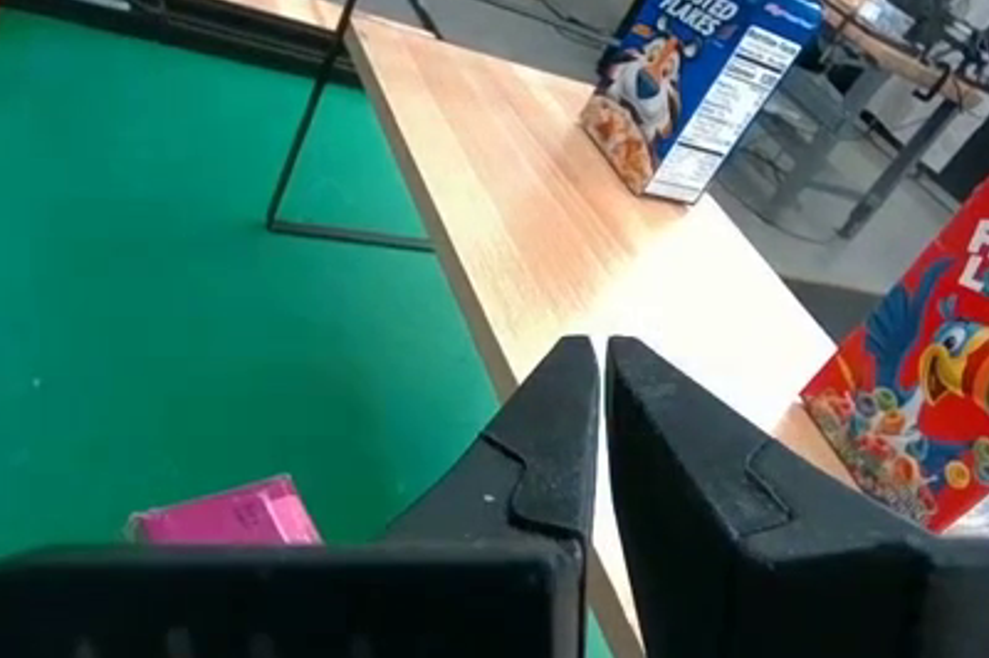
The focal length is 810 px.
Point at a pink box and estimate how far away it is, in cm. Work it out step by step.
Location: (255, 515)
Edge pixels: (147, 509), (305, 509)
Span in pixels = 305 - 147 = 158 px
Real span ≈ 3.8 cm
Distance from the camera = focal length * real span / span in pixels = 810 * 3.8 / 158 = 19.5 cm
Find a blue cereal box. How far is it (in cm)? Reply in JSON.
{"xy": [728, 21], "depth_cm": 37.2}
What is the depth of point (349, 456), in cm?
38.7
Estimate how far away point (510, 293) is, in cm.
29.1
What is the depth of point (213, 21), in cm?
64.5
